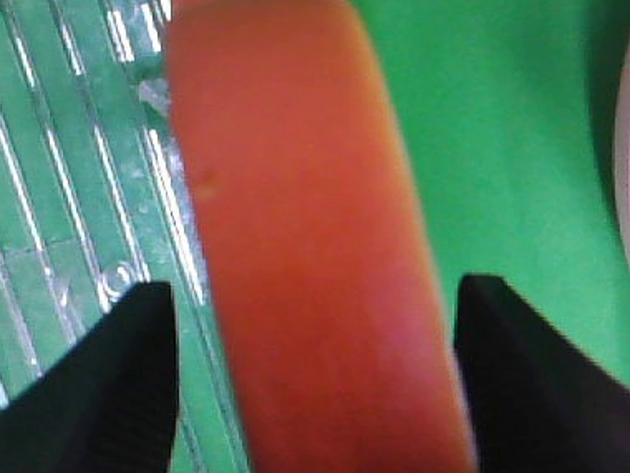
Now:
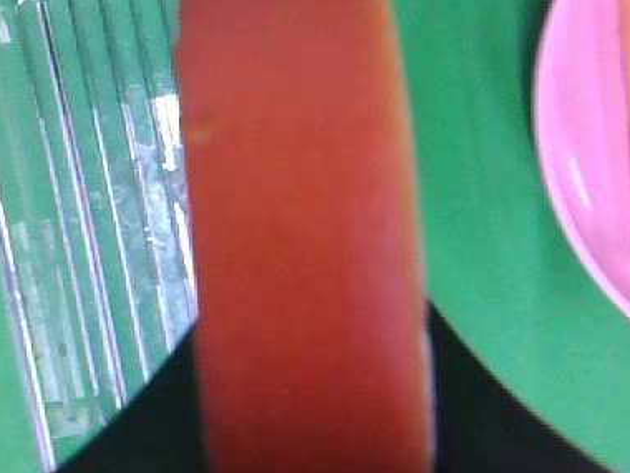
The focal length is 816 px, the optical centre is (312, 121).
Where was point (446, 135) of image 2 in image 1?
[473, 198]
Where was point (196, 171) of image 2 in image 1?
moved
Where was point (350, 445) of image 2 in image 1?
moved
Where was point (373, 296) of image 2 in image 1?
moved
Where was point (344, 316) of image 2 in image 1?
moved
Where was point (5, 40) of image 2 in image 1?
out of view
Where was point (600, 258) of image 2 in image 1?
out of view
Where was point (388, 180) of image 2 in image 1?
moved
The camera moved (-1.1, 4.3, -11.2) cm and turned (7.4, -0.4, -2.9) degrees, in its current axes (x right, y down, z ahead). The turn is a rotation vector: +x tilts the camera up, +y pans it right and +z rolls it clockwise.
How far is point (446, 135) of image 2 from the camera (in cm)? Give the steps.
In image 1: (473, 198)
Lens distortion: small
Without the rotation = (473, 198) rotated by (-7.4, 0.4, 2.9) degrees = (476, 315)
Disparity in y = 315 − 135 = 180 px
Pixels from centre = 315 − 121 = 194 px
Depth = (focal length × move down − pixels from centre × move ahead) ÷ disparity = (816 × 4.3 − 194 × (-11.2)) ÷ 180 = (3508.8 − (-2172.8)) ÷ 180 = 5681.6 ÷ 180 = 31.6 cm
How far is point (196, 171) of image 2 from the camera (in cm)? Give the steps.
In image 1: it moved, so can't triangulate
Estimated depth ≈ 6.6 cm
